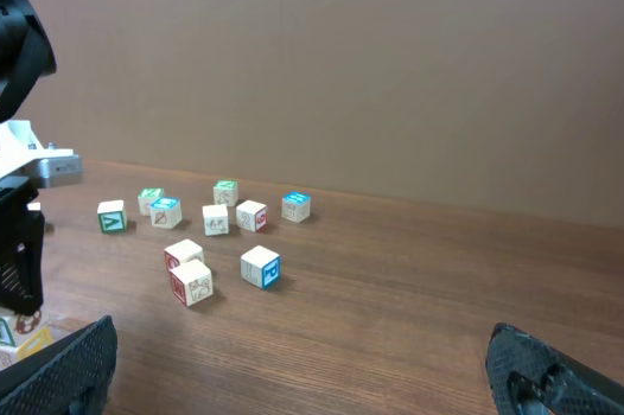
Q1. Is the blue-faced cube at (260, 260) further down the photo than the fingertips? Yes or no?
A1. No.

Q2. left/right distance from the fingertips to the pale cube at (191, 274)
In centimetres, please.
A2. 10.9 left

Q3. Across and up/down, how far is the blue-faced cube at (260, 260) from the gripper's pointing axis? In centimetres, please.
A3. 4.5 left, then 15.1 down

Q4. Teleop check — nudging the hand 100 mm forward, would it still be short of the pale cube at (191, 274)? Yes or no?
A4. Yes.

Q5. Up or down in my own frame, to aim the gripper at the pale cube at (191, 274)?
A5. down

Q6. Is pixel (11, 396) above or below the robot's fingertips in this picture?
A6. Below.

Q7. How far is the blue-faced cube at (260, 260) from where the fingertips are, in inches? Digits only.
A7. 12.1

